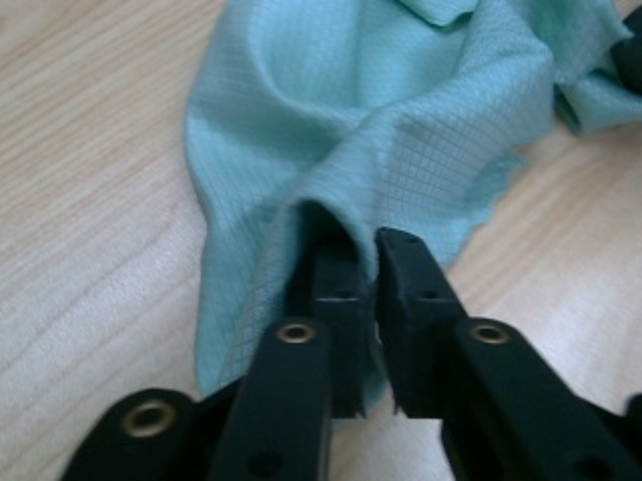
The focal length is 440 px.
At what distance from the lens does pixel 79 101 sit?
13.8cm

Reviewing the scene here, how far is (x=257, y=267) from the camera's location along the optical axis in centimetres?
9.4

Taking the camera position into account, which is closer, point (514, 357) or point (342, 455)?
point (514, 357)

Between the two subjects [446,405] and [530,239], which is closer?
[446,405]

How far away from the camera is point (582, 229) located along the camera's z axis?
0.140 metres

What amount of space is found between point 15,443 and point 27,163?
0.255ft

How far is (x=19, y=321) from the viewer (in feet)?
0.377

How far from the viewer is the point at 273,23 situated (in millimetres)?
119

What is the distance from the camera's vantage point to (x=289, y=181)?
0.114 m

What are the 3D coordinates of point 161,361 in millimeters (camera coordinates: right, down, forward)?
(-42, 32, 115)

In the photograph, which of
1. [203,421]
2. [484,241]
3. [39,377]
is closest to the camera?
[203,421]

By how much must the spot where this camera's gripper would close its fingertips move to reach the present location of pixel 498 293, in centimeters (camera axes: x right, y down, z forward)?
(4.3, 0.8, 1.7)

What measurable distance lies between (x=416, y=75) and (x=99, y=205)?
0.361ft

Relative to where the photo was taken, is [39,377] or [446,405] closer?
[446,405]

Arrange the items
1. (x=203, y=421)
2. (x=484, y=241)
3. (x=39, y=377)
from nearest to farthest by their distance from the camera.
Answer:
(x=203, y=421) < (x=39, y=377) < (x=484, y=241)

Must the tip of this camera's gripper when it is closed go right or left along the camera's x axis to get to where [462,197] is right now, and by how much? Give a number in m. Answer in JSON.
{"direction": "right", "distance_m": 0.029}

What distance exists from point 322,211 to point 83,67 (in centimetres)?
10.5

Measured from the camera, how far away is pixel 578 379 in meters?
0.124

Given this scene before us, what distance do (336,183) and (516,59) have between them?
6.8 centimetres

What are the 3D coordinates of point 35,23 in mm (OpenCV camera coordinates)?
(-96, -73, 146)

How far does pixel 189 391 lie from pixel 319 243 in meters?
0.048

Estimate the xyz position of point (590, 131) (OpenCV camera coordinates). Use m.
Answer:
(0.095, -0.039, 0.152)

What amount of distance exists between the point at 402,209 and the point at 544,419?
62mm

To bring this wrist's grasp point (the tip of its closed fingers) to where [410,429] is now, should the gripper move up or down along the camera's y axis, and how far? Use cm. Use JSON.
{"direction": "down", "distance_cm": 4.3}

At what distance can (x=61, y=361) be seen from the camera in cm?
11.3

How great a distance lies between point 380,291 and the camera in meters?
0.091

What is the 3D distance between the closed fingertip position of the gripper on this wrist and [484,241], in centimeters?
4.7
